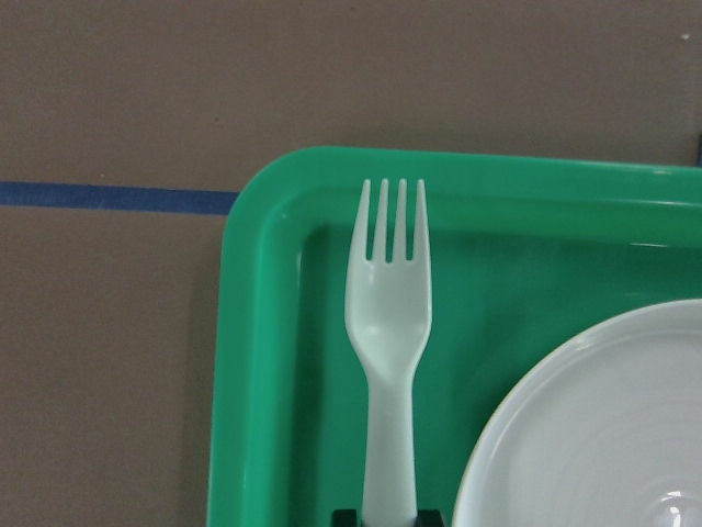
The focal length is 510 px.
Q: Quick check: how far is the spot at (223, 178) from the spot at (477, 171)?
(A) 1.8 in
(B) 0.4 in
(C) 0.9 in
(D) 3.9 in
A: D
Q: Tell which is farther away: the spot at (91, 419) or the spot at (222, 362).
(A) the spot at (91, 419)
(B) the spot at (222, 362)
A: A
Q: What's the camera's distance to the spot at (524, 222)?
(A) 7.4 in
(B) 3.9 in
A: A
